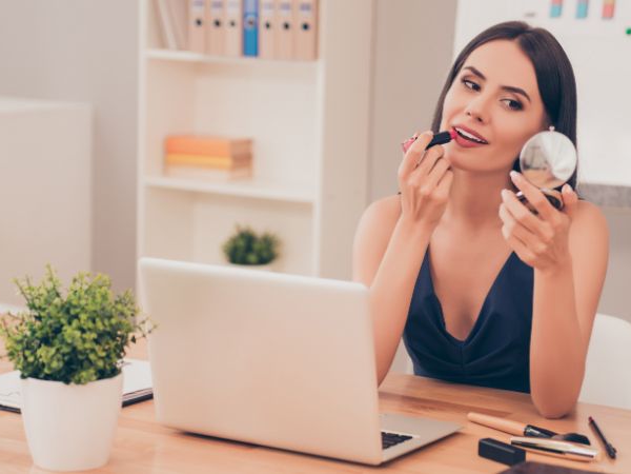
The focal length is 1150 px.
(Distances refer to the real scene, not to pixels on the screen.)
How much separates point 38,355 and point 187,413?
23cm

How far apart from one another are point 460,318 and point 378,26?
1911 millimetres

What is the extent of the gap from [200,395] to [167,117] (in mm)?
2498

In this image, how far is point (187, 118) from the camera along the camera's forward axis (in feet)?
12.8

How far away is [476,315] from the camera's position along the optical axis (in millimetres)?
1894

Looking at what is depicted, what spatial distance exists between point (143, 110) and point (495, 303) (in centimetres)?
209

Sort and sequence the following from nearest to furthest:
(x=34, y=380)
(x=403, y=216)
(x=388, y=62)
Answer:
(x=34, y=380), (x=403, y=216), (x=388, y=62)

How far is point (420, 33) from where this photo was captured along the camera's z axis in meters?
3.61

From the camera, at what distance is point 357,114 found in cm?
359

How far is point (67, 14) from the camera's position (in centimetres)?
415

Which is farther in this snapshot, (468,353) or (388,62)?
(388,62)

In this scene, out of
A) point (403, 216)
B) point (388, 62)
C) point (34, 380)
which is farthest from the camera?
point (388, 62)

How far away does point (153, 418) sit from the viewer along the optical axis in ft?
4.86

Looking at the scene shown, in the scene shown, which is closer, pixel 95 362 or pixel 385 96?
pixel 95 362

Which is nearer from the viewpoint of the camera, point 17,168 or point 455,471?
point 455,471

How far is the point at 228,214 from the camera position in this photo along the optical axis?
12.9 feet

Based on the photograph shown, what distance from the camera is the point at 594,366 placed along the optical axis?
1908mm

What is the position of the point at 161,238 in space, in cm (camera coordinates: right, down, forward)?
(-51, 1, 384)

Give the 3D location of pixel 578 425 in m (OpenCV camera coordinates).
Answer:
(0.35, 0.25, 1.54)

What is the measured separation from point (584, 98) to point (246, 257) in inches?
49.2

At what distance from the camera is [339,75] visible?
348 centimetres

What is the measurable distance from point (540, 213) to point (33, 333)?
65 centimetres

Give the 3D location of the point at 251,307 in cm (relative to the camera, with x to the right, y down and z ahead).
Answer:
(-7, 8, 133)
